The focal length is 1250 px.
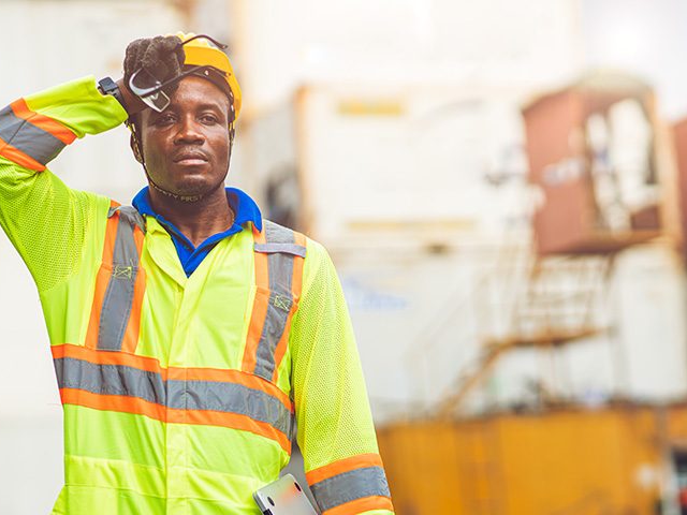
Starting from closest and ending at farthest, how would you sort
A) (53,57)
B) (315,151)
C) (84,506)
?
(84,506) → (53,57) → (315,151)

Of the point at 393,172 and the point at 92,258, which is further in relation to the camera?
the point at 393,172

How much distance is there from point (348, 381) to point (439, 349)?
53.7 ft

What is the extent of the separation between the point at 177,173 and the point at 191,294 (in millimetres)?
266

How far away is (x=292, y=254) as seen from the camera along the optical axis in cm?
265

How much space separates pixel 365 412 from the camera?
2644mm

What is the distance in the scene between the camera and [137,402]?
7.91 ft

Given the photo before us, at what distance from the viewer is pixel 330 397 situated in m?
2.59

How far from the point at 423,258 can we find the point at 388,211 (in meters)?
0.89

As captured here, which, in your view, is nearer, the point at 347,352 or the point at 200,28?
the point at 347,352

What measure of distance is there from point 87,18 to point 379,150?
19.0ft

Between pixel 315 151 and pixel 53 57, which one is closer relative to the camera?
pixel 53 57

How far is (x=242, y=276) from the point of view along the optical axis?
2555 mm

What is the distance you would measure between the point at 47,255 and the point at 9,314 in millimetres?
11548

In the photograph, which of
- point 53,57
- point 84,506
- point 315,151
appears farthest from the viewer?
point 315,151

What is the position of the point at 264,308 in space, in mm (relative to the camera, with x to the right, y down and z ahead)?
(-161, 104, 2544)

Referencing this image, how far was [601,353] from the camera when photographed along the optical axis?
64.9 ft

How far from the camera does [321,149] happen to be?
62.0ft

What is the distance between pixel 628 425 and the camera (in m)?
14.3

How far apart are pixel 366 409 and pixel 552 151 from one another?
15.1 metres

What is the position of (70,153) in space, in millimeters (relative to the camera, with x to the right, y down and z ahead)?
(-3157, -1197, 14365)

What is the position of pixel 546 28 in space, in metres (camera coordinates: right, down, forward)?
(3.45, -3.89, 21.28)

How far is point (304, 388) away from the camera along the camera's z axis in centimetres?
259
